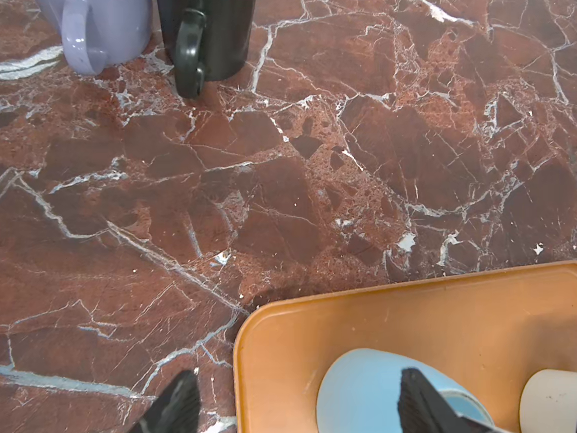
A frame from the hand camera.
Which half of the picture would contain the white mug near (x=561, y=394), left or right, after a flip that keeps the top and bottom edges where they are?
left
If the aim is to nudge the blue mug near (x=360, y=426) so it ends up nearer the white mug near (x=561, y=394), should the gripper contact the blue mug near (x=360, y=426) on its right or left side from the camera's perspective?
left
